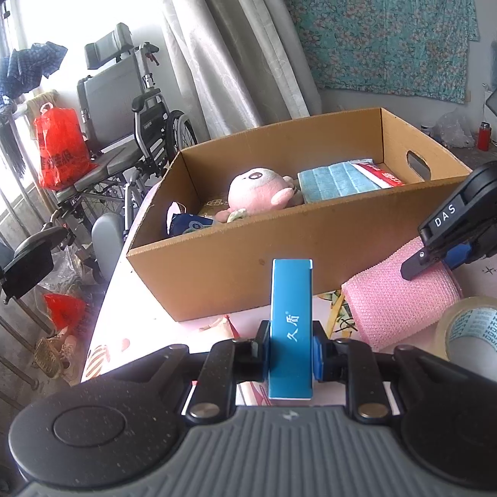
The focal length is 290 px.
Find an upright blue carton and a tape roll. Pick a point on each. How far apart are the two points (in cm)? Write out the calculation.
Upright blue carton: pixel (290, 325), depth ≈ 12.6 cm
Tape roll: pixel (486, 340), depth ≈ 22.9 cm
Offset in the image plane ≈ 20.5 cm
Depth offset = 22.9 − 12.6 = 10.3 cm
Total distance = √(offset in the image plane² + depth offset²) = √(20.5² + 10.3²) = 22.9 cm
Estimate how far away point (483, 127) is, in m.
1.34
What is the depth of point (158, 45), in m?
1.07
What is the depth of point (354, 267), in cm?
29.4
